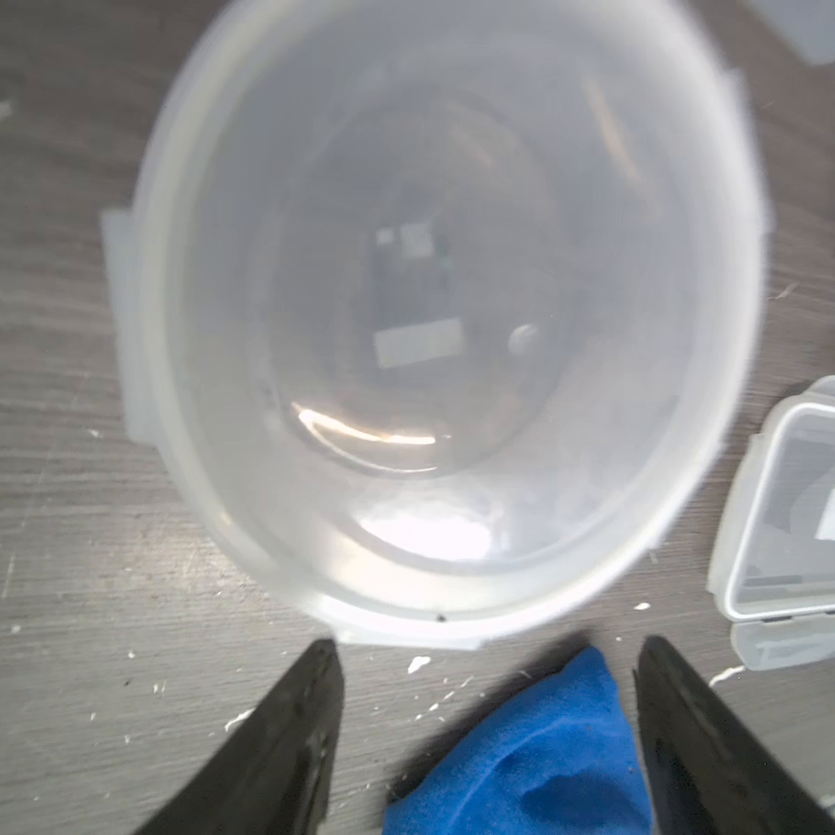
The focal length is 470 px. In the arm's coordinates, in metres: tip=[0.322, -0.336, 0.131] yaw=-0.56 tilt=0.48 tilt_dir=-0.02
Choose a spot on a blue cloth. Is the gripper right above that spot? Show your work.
Blue cloth: pixel (540, 772)
Going straight down, the gripper lands at: (367, 474)
Offset right in the image ≈ 0.080 m
Offset up in the image ≈ -0.166 m
Image right, in the arm's axes = (cos(yaw), sin(yaw)) = (cos(-0.56), sin(-0.56)) = (0.847, -0.531)
Image up, in the arm's axes = (-sin(yaw), cos(yaw)) = (0.531, 0.847)
Move = offset right × image right + offset up × image up = 0.080 × (0.847, -0.531) + (-0.166) × (0.531, 0.847) = (-0.020, -0.183) m
Goal = tip + move = (0.322, -0.336) + (-0.020, -0.183) = (0.302, -0.519) m
Distance to move = √((-0.020)² + (-0.183)²) = 0.184 m
Lined up (within 0.02 m)? 0.184 ≥ 0.02, so no
